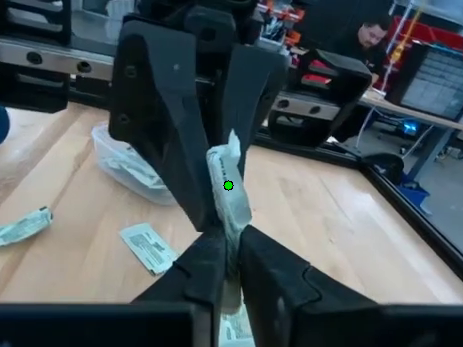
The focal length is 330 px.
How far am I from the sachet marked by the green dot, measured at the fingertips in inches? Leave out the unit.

0.7

